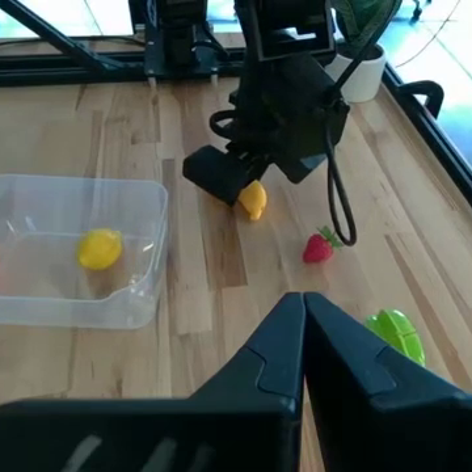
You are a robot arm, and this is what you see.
Is the strawberry at pixel (324, 241) less than 60 centimetres away from the gripper tips or not? Return a boolean.
True
Looking down the gripper's axis, how far ahead of the tips is the lemon at pixel (98, 247), in centimetres?
To be level with the lemon at pixel (98, 247), the gripper must still advance 32.2 centimetres.
Is the lemon at pixel (98, 247) on the left or right of the gripper as seen in the photo?
The lateral correction needed for the lemon at pixel (98, 247) is to the left.
